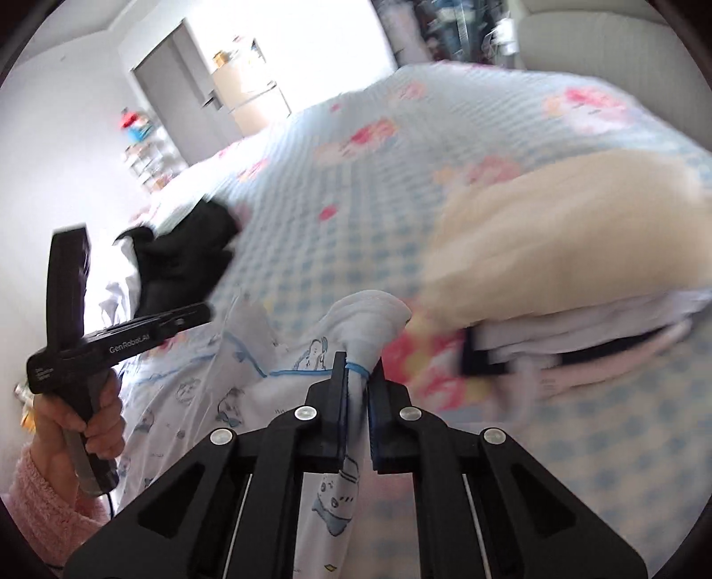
<question>Guess how far the surface at (x=370, y=243) is from the lens. [m]</question>
<answer>The depth is 0.313 meters.</answer>
<question>So is the surface at (x=360, y=82) further from the camera than 3 meters, would you say? Yes or no?</question>
<answer>no</answer>
<question>Is the camera closer to the surface at (x=198, y=167) than to the surface at (x=200, y=115)? Yes or no?</question>
<answer>yes</answer>
<question>What depth does the camera see the surface at (x=153, y=295) at? [m]</question>
<answer>Around 0.358 meters.</answer>
<question>How far does the camera sit from the surface at (x=426, y=230)? [m]</question>
<answer>That's 0.293 meters.</answer>
<question>Report the depth value at the surface at (x=269, y=304). [m]</question>
<answer>It's 0.305 meters away.</answer>
<question>Estimate the real-world distance between the surface at (x=198, y=167) and the surface at (x=153, y=295). [m]</question>
<answer>I'd say 0.938 meters.</answer>
